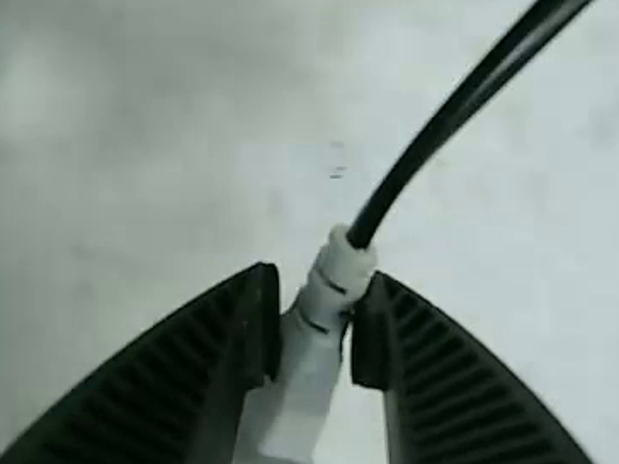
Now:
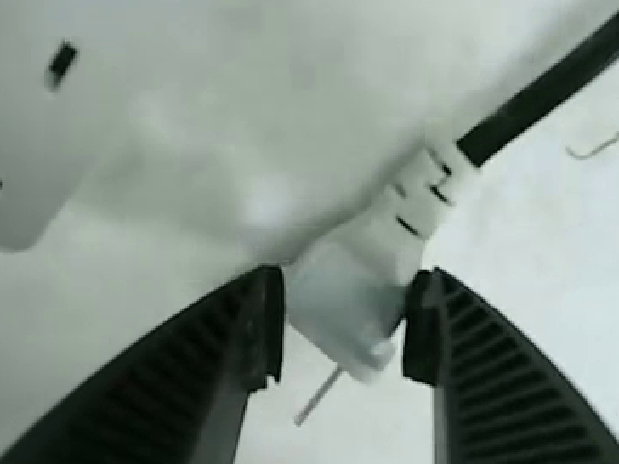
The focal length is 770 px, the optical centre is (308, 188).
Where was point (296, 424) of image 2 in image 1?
hidden
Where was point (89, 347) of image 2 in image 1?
[11, 301]
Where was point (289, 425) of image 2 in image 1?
hidden
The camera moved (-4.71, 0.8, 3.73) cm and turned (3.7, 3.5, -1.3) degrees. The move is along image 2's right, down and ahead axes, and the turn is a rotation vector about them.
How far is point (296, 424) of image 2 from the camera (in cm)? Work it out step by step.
Same point in image 1: hidden, so can't triangulate
Depth ≈ 17.5 cm
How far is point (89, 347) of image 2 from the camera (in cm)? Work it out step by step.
Same point in image 1: (11, 301)
Lens distortion: small
Corrected for the turn = (11, 301) rotated by (-3.7, -3.5, 1.3) degrees = (-51, 348)
Parallax in x = -51 - 89 = -140 px
Pixels from centre = -51 - 308 = -359 px
Depth = (focal length * move right - pixels from centre * move ahead) / parallax = (770 * (-4.71) - (-359) * 3.73) / (-140) = (-3626.7 - (-1339.07)) / (-140) = -2287.63 / (-140) = 16.3 cm
